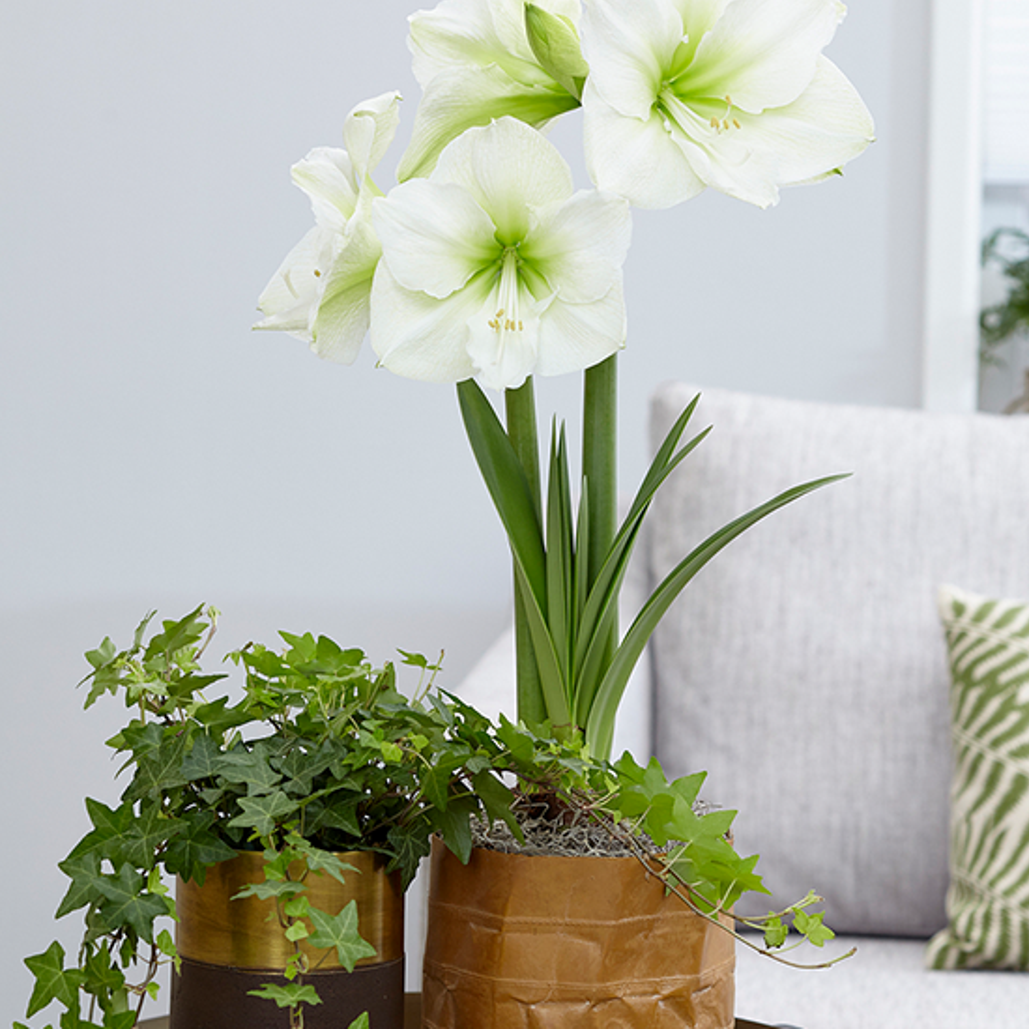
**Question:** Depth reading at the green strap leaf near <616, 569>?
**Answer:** About 120.7 centimeters.

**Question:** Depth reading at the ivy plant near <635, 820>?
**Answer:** About 117.3 centimeters.

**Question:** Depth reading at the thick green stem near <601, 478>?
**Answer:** About 123.2 centimeters.

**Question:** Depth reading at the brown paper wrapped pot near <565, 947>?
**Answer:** About 113.2 centimeters.

